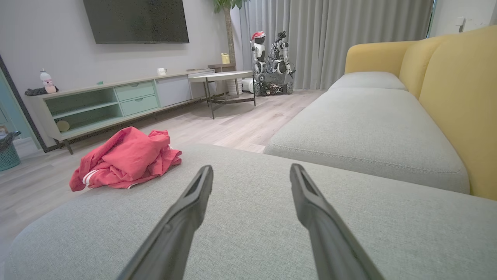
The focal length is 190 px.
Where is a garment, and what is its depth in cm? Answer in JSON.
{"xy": [128, 158], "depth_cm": 40.5}
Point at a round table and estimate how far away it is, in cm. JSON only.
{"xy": [221, 77], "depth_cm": 209.6}
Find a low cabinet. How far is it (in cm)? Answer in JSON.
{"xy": [112, 101], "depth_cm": 191.1}
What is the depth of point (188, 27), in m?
2.776
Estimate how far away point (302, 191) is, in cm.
8.7
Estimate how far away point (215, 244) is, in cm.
25.9
